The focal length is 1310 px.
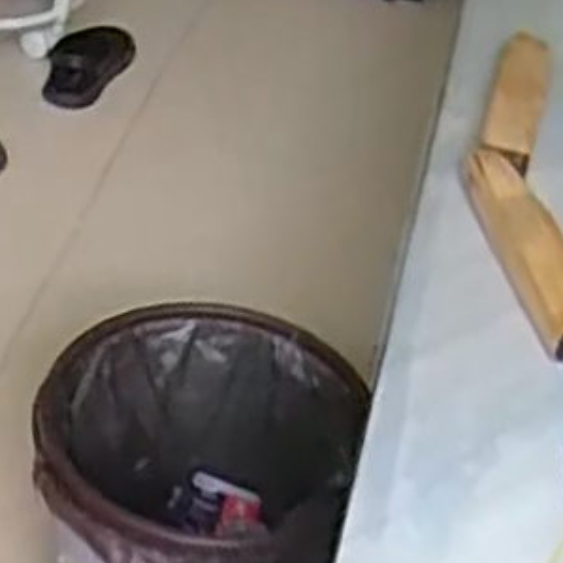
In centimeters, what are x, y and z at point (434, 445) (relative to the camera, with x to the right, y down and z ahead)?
(8.8, 9.4, 77.4)

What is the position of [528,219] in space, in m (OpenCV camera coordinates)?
(0.174, -0.044, 0.932)

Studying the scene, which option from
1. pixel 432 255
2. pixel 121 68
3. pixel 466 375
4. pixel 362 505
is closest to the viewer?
pixel 362 505

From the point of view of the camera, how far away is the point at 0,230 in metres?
1.56

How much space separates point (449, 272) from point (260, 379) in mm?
211

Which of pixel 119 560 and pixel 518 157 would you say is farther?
pixel 518 157

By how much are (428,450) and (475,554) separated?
7.4 centimetres

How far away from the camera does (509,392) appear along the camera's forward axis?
82.7 centimetres

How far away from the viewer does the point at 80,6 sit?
187.2cm

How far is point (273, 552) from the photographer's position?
864 mm

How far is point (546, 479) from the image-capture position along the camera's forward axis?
77.2cm

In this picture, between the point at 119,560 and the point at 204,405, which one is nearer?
the point at 119,560

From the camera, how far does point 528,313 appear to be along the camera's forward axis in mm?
865

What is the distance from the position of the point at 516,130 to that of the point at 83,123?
855 mm

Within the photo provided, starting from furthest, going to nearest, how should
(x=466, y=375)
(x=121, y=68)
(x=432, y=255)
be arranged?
(x=121, y=68) → (x=432, y=255) → (x=466, y=375)

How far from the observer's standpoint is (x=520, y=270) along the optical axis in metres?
0.90

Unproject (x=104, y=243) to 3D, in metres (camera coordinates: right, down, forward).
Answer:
(-0.209, -0.045, 1.538)

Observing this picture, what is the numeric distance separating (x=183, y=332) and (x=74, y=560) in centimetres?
19.5

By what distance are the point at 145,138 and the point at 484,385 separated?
0.97m

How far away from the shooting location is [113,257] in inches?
60.50

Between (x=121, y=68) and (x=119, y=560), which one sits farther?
(x=121, y=68)

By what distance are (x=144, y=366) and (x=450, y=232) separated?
0.28m

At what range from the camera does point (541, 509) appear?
75.4cm
